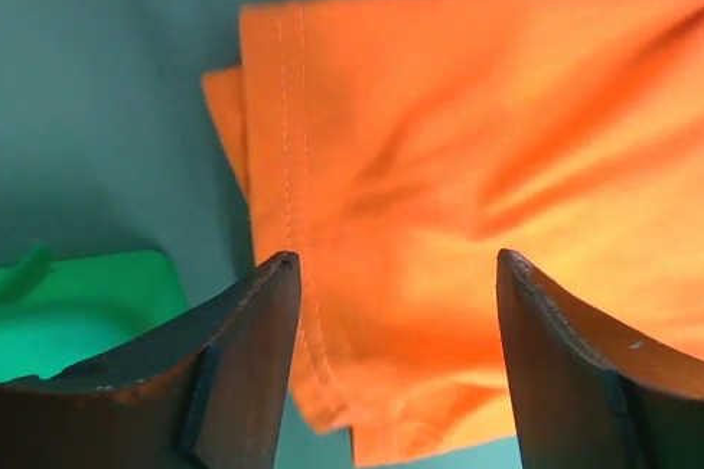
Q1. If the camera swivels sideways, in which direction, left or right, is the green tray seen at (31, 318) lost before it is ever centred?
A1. right

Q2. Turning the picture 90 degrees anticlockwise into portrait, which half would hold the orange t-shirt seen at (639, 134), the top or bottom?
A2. top

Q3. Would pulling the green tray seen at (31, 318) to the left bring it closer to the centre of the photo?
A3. no

